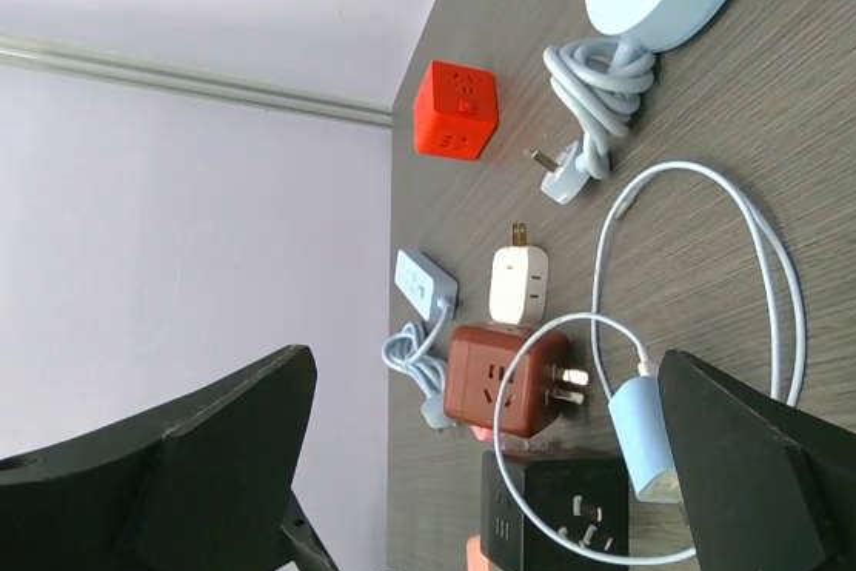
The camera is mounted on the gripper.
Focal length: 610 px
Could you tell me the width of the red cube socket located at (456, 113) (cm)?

7.8 centimeters

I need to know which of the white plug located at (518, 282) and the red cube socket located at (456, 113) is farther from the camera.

The red cube socket

